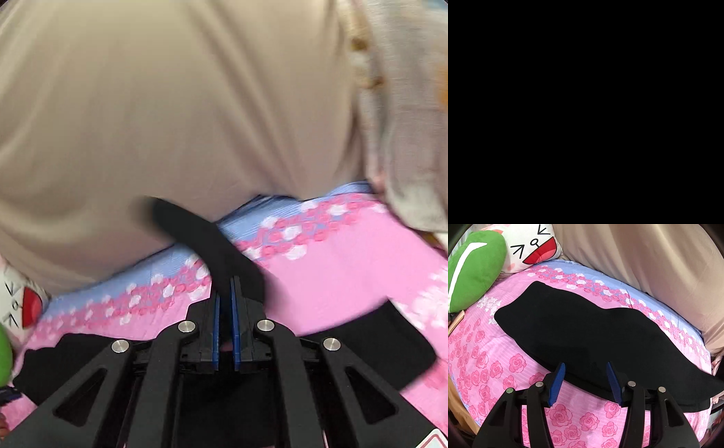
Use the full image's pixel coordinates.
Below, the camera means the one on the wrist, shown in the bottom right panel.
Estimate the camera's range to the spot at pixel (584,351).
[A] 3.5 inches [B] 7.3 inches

B

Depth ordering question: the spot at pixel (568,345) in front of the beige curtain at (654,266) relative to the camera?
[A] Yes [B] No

A

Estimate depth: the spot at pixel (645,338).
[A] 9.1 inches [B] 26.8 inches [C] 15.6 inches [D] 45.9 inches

A

